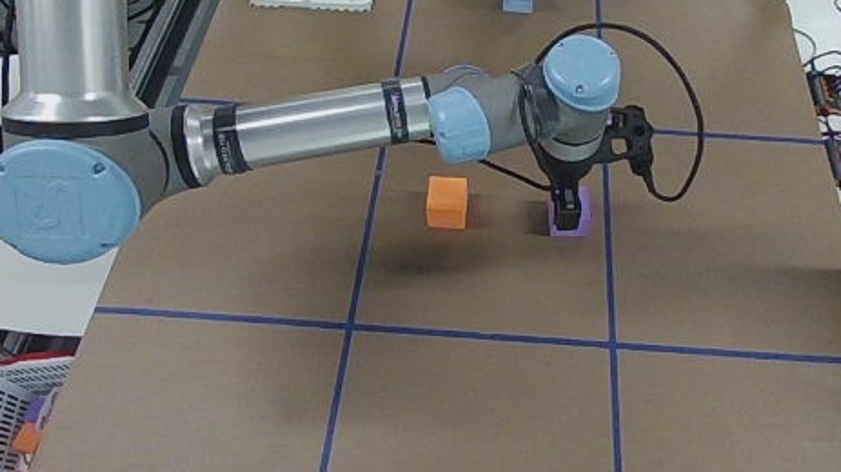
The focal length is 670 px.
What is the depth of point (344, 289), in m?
1.056
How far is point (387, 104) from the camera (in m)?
0.761
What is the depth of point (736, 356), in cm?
99.7
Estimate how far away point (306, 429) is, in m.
0.938
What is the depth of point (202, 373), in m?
0.981
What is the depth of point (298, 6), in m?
1.400
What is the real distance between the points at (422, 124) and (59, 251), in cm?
37.2
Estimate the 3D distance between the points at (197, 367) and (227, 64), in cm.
59.0
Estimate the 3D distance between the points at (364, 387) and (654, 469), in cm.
41.8
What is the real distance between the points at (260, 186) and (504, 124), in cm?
65.7
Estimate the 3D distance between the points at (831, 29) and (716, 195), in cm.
64.2
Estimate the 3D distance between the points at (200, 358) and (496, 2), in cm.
86.6
